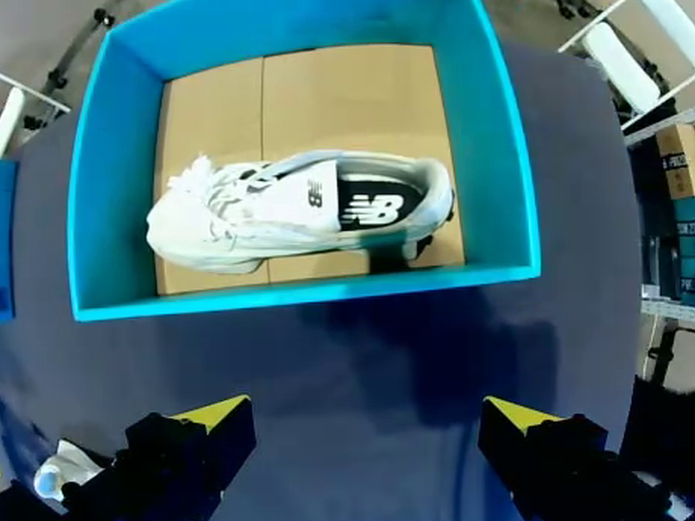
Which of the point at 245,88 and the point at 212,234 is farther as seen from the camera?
the point at 245,88

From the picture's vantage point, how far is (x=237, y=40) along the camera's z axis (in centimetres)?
29.0

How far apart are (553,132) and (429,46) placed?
198 millimetres

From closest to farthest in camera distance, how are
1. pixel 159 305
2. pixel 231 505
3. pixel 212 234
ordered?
pixel 159 305 → pixel 212 234 → pixel 231 505

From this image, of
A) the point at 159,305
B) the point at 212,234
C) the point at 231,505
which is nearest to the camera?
the point at 159,305

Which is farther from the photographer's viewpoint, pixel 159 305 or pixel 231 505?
pixel 231 505

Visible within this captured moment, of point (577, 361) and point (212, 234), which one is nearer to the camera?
point (212, 234)

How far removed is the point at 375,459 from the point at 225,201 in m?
0.328

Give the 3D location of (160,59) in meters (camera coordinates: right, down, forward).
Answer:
(-0.230, -0.249, 0.281)

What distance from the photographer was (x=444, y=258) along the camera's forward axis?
0.329m

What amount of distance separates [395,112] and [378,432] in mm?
369

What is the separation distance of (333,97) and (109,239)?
0.283 m

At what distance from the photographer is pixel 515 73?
0.338 meters

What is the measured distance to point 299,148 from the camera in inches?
13.10

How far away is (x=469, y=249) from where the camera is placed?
1.035 ft

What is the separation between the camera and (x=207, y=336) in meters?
0.332

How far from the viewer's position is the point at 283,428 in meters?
0.330

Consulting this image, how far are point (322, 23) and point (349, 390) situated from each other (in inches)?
16.32

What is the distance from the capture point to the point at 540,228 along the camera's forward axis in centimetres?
33.4

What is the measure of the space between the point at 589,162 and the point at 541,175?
10.1 cm

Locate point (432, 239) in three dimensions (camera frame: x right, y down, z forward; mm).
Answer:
(90, -23, 328)

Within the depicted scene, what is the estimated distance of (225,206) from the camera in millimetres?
243

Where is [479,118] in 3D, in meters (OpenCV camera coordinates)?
(0.115, -0.130, 0.247)
